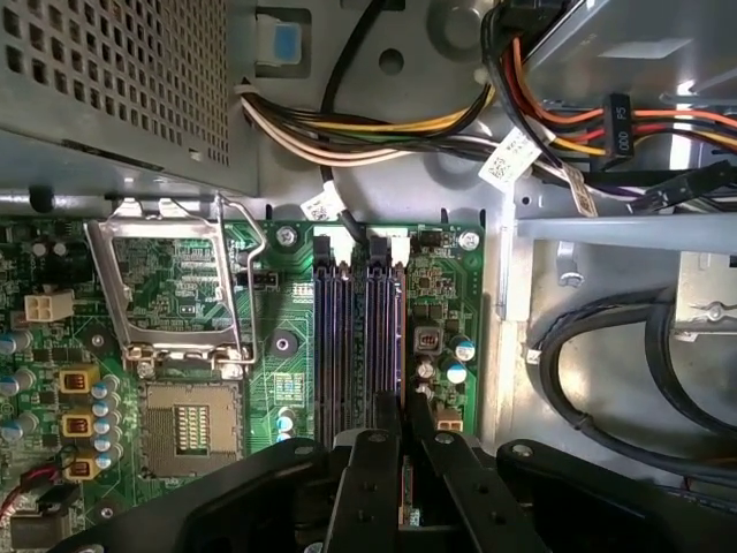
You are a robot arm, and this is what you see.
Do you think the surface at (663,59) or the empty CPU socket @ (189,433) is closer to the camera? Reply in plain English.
Looks like the surface at (663,59).
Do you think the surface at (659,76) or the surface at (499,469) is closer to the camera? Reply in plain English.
Looks like the surface at (499,469).
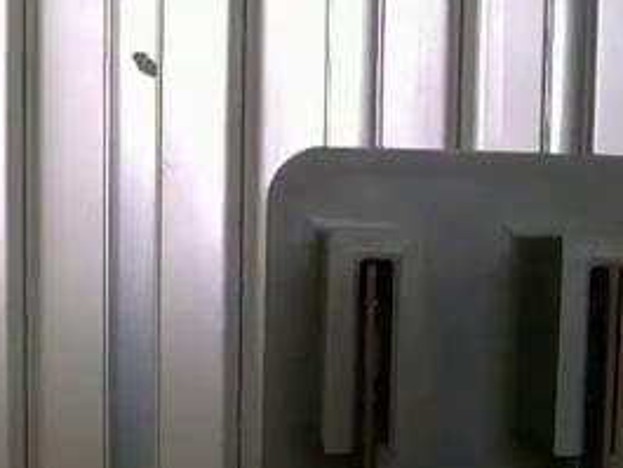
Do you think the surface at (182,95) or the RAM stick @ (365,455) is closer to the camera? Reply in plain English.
Looks like the RAM stick @ (365,455).
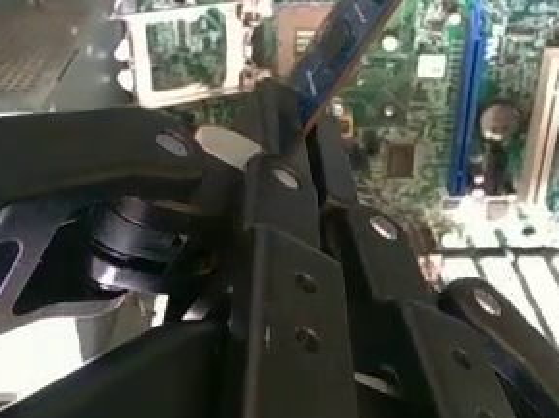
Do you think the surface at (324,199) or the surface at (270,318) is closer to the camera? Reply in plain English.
Looks like the surface at (270,318).
